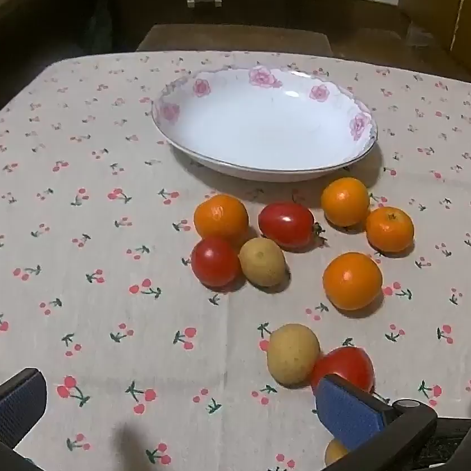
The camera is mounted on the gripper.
Comparing how far the white flowered plate and the orange fruit at (352, 279) are from the camera, the nearer is the orange fruit.
The estimated depth of the red tomato at (214, 264) from the camera is 24 centimetres.
The span of the red tomato at (214, 264) from edge to edge is 3 centimetres.
